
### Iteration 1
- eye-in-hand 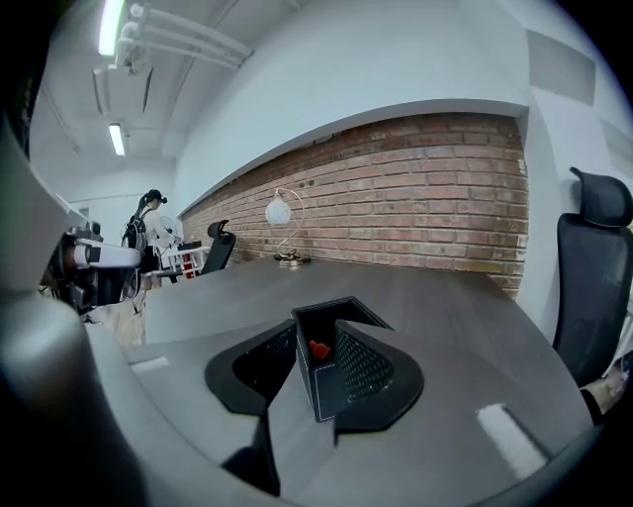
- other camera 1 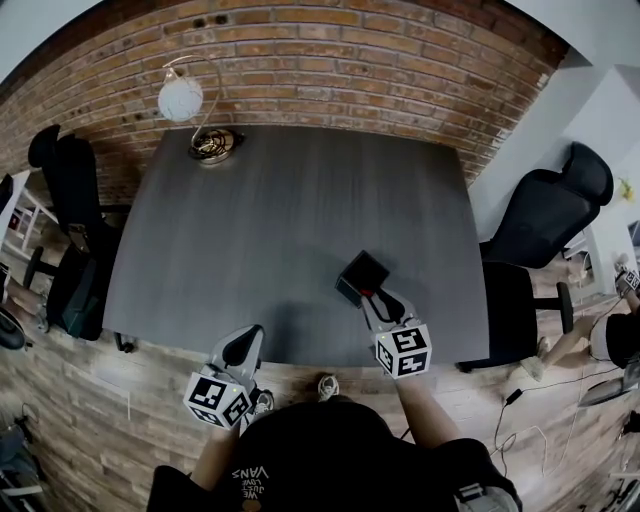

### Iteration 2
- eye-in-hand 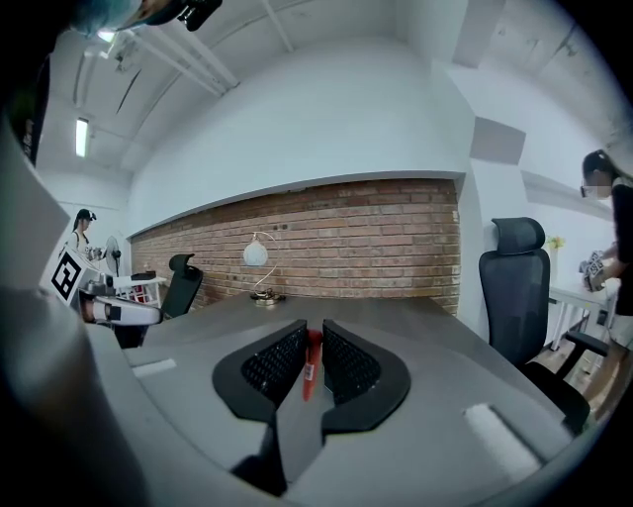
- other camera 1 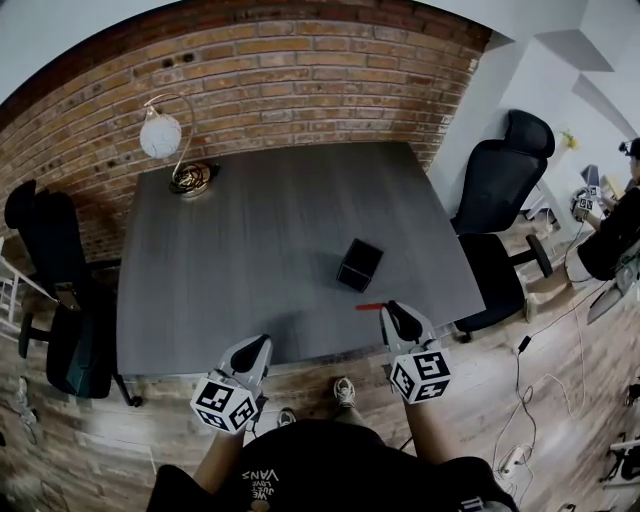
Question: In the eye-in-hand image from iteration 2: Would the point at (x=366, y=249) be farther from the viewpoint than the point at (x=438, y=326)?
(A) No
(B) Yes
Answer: (B) Yes

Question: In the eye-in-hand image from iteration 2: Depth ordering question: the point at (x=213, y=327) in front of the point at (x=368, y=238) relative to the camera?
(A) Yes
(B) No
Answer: (A) Yes

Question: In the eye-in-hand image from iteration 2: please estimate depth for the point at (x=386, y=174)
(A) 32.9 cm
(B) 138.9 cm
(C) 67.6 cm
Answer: (C) 67.6 cm

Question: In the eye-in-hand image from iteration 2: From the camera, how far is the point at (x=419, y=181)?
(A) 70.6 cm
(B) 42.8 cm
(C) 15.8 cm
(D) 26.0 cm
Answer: (A) 70.6 cm

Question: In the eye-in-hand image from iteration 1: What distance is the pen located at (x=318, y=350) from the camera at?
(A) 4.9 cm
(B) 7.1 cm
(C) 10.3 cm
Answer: (C) 10.3 cm

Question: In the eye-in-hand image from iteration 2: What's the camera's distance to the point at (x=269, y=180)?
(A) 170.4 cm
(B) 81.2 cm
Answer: (B) 81.2 cm

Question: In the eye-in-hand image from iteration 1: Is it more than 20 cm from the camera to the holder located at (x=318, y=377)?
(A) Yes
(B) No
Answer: (B) No

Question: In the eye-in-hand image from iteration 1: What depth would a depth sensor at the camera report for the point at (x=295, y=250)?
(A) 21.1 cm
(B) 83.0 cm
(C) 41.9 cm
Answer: (B) 83.0 cm

